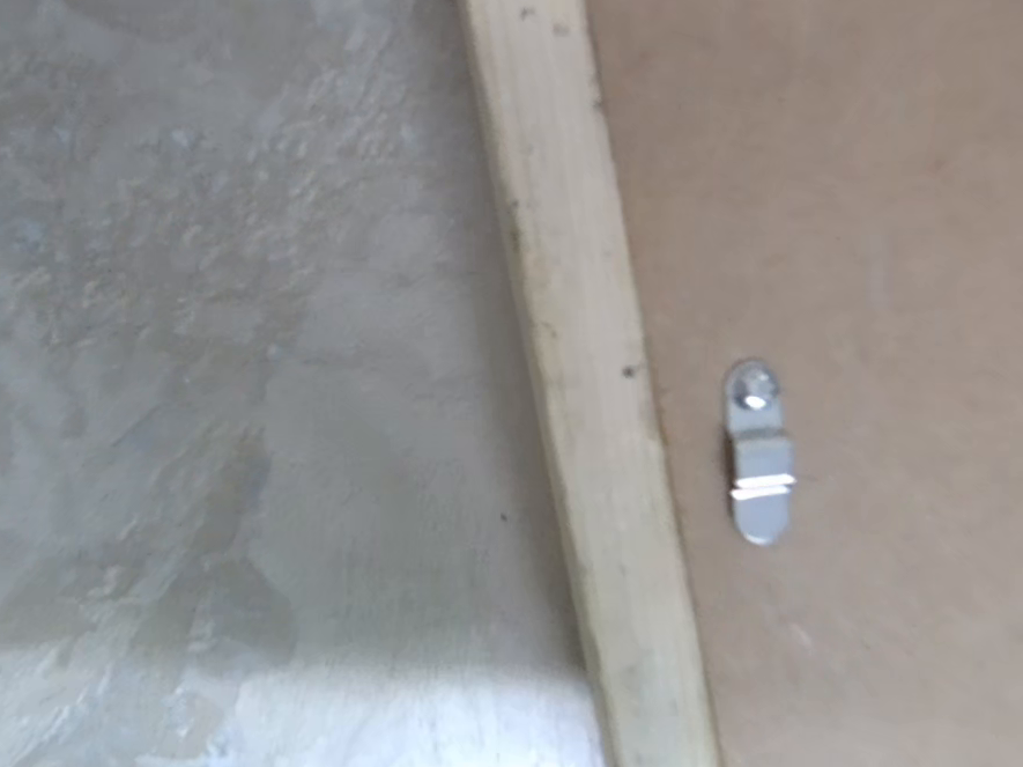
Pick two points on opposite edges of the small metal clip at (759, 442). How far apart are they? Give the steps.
True size ≈ 2.4 cm
Edge pixels: (754, 359), (766, 544)
Size in pixels = √((766 − 754)² + (544 − 359)²) = 185 px
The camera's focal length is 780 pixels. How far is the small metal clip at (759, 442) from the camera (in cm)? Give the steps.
Distance = focal length × true size ÷ size in pixels = 780 × 2.4 ÷ 185 = 10.1 cm
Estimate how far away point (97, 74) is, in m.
0.114
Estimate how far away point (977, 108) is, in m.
0.101
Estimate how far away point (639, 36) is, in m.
0.099
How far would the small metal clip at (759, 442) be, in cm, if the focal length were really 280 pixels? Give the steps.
Distance = focal length × true size ÷ size in pixels = 280 × 2.4 ÷ 185 = 3.6 cm
